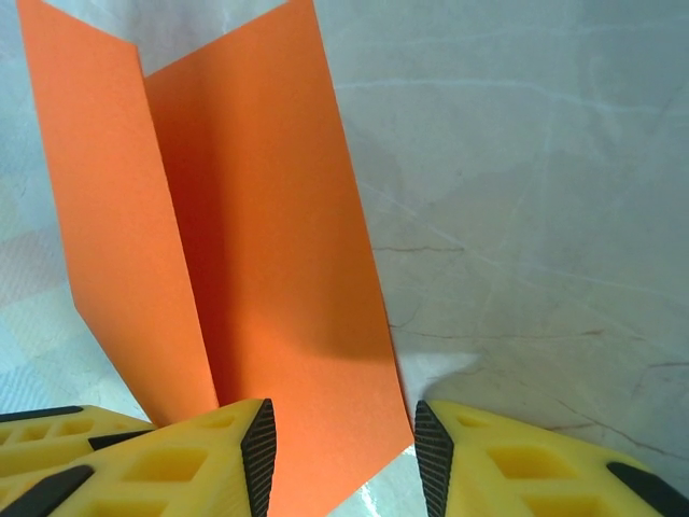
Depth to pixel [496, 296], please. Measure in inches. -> 2.8 inches
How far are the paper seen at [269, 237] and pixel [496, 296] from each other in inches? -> 2.0 inches
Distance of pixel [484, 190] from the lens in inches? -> 2.6 inches
